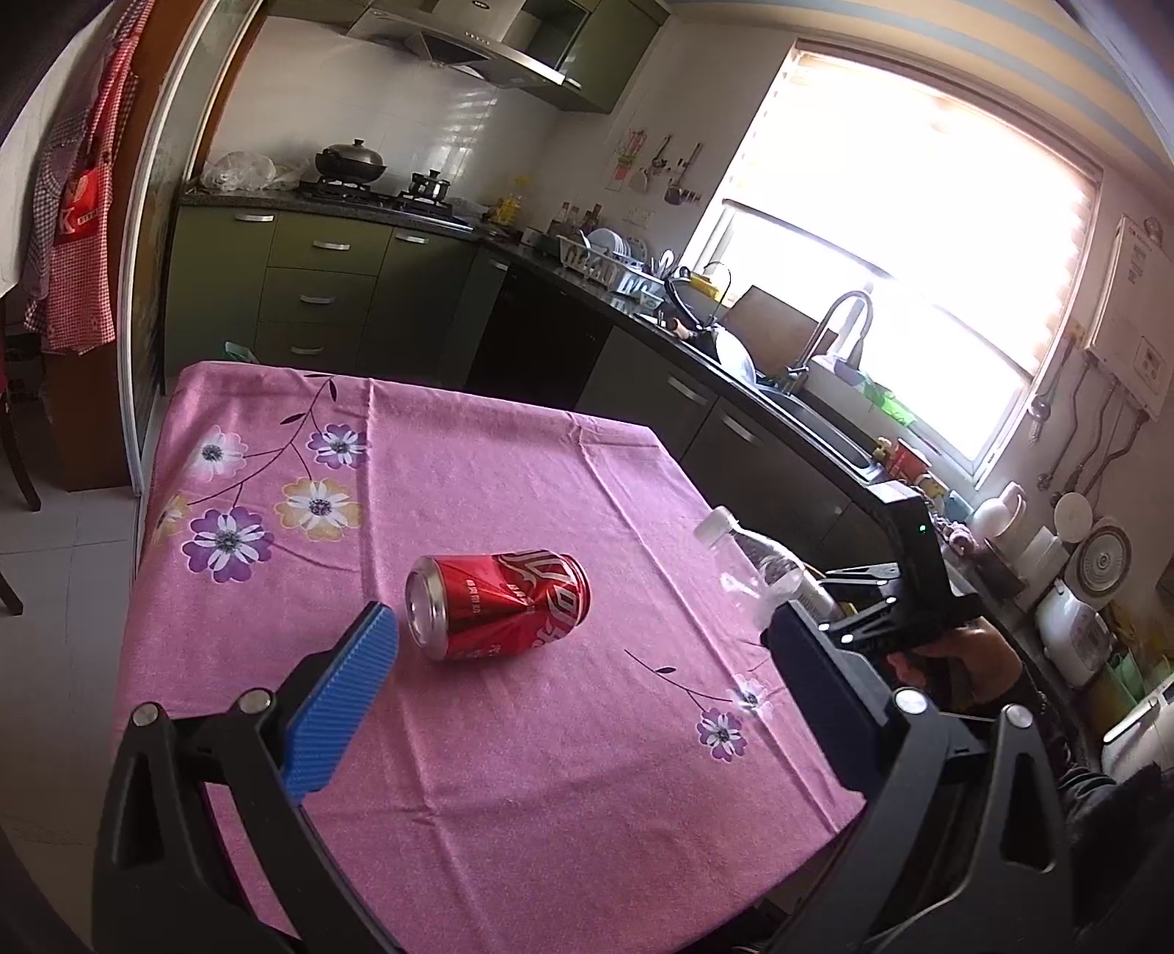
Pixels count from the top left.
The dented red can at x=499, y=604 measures 6 centimetres across.
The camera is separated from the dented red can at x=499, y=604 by 25 centimetres.
